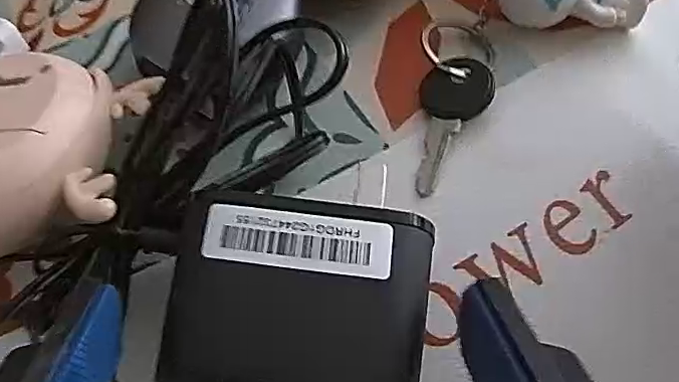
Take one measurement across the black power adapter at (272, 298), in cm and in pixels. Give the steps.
Actual size ≈ 5.1 cm
Endpoints: (171, 281), (425, 326)
Size in pixels = √((425 - 171)² + (326 - 281)²) = 258 px
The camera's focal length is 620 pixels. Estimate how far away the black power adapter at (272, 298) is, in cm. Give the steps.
Distance = focal length · actual size / size in pixels = 620 · 5.1 / 258 = 12.3 cm
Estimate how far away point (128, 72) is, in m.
0.203
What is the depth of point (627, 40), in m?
0.183
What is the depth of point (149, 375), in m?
0.140
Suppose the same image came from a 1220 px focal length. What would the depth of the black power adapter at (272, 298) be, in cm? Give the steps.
Distance = focal length · actual size / size in pixels = 1220 · 5.1 / 258 = 24.1 cm
